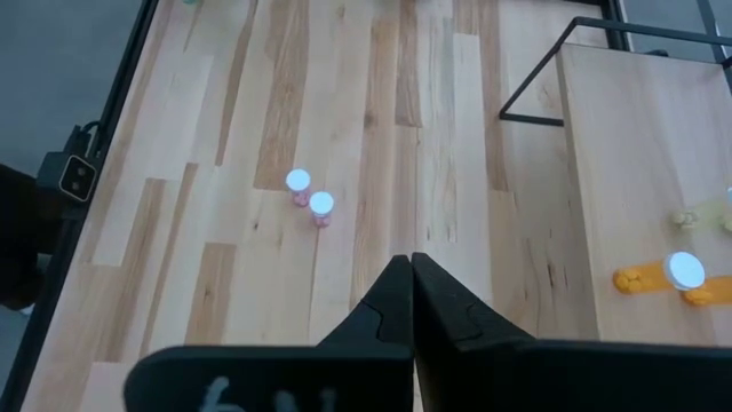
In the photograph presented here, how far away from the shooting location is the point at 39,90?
4.489 feet

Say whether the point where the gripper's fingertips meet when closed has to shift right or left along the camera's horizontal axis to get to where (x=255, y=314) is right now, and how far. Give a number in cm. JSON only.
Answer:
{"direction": "left", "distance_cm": 14.0}

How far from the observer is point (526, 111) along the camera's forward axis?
0.556 m

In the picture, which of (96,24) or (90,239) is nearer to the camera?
(90,239)

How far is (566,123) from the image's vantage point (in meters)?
0.381

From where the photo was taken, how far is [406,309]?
7.1 cm

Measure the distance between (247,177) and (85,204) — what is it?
0.186 metres

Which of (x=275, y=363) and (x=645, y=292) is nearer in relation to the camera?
(x=275, y=363)

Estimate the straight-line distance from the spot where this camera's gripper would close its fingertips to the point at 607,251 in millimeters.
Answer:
303

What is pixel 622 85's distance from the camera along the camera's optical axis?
0.399m

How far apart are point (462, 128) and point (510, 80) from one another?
0.125 m

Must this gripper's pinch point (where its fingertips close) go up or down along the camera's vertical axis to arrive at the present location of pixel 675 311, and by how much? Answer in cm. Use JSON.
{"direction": "down", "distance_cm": 7.2}

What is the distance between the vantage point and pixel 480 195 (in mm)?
502

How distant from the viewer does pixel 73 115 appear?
4.428 feet

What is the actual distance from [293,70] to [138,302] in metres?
0.360

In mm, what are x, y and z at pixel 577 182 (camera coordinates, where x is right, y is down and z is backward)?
(200, -24, -356)

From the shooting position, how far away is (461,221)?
1.594 ft

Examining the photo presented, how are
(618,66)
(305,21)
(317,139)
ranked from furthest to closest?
(305,21), (317,139), (618,66)

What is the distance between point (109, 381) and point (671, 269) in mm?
524

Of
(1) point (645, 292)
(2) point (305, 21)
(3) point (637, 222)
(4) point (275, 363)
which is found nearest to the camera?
(4) point (275, 363)

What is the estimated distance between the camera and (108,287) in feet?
1.353

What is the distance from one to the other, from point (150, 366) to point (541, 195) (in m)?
0.544

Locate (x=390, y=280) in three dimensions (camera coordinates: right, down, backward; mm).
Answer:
(5, 17, -86)

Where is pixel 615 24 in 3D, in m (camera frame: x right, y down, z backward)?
(0.273, -0.203, -0.407)

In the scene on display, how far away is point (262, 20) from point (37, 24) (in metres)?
1.533

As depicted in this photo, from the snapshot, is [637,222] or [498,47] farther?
[498,47]

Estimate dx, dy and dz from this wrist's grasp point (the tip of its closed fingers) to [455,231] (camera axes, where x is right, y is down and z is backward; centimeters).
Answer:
(10.1, 1.3, -37.1)
